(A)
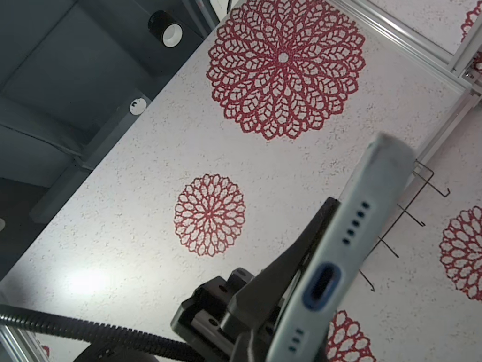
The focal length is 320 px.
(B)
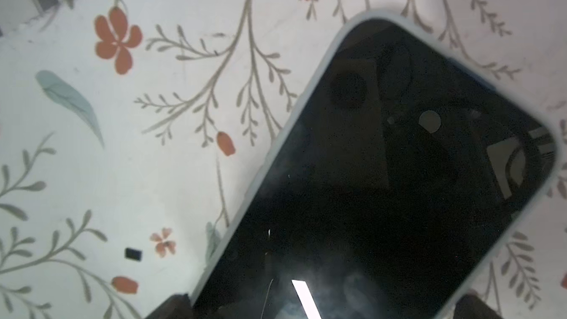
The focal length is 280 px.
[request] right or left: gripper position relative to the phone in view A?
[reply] left
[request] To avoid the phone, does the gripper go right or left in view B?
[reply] left
